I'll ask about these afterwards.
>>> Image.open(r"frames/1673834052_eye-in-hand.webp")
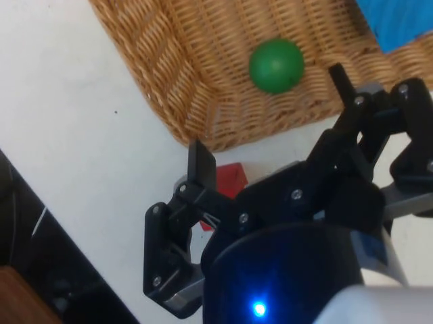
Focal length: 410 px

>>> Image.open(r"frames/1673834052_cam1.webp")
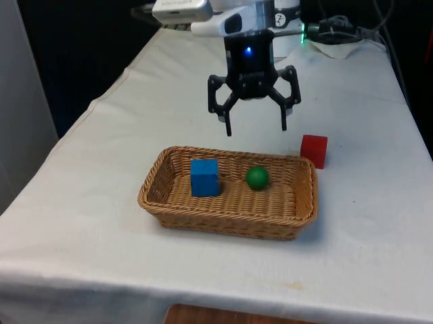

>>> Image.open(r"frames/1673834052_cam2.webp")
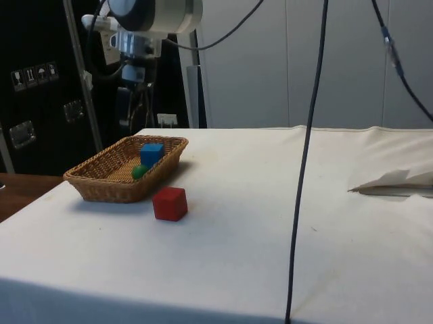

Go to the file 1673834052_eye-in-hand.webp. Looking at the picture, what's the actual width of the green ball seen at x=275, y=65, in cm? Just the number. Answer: 4.3
